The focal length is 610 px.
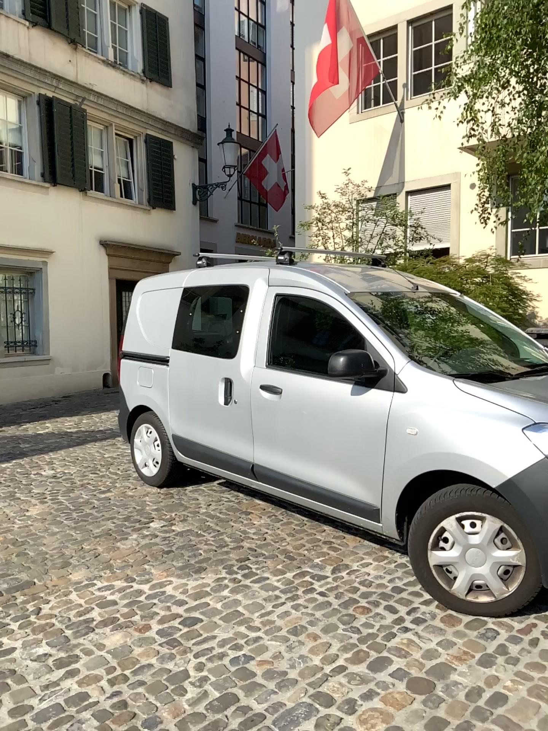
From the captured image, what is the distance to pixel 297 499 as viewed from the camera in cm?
405

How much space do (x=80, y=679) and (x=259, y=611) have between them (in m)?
0.85

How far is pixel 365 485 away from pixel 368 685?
3.53ft

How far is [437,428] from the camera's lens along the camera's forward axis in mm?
2836

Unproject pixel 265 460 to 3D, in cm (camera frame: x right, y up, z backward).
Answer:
(-6, -60, -377)

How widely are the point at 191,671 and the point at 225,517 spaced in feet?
5.61

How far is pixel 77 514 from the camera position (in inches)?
165

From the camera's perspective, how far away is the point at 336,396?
331 cm

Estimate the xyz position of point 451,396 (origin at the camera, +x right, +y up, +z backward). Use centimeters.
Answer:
(83, -16, -287)

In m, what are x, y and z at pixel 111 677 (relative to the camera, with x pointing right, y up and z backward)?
(-0.64, -1.23, -2.38)

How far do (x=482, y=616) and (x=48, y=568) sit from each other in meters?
2.26

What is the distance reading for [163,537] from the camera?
12.4ft

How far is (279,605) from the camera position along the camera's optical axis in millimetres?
2902

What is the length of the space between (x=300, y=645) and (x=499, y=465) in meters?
1.14

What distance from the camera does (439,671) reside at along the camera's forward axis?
2369 mm

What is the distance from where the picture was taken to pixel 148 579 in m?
3.19

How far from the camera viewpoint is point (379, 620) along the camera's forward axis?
108 inches

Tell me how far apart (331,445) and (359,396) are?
1.13ft
